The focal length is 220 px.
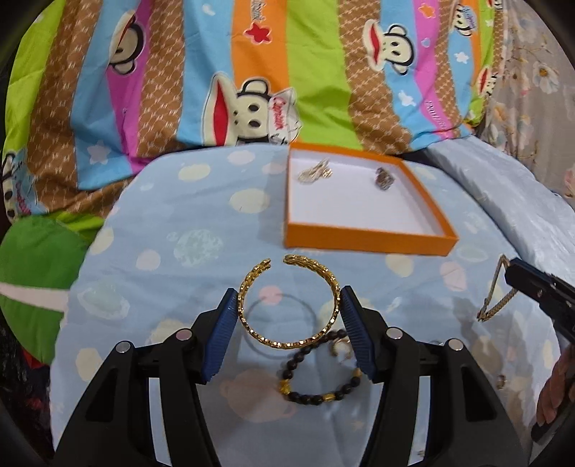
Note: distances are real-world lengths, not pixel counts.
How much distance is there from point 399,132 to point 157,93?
1.922ft

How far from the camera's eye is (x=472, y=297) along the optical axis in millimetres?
184

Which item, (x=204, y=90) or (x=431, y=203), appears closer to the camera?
(x=431, y=203)

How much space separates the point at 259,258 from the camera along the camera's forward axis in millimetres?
208

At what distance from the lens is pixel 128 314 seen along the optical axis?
0.486ft

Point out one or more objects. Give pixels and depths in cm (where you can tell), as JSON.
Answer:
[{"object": "green cushion", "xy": [32, 273]}, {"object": "black bead bracelet", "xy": [316, 374]}, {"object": "gold open bangle", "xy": [252, 325]}, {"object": "watch strap", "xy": [494, 298]}, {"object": "orange tray", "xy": [367, 239], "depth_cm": 20.9}]

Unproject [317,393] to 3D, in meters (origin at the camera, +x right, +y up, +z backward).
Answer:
(0.021, -0.114, -0.126)

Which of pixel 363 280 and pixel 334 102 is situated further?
pixel 334 102

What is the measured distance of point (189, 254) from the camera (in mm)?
202

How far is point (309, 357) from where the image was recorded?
5.74 inches

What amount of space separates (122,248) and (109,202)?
0.30 m

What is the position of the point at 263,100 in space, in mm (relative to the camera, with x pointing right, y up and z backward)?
(-51, 286, -414)

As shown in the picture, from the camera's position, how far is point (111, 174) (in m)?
0.37

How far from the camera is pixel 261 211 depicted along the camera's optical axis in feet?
0.84

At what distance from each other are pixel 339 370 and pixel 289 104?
1.603 feet

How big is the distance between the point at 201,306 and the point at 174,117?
0.42m

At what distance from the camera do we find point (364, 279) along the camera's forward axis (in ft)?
0.65

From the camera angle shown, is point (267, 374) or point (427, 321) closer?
point (267, 374)
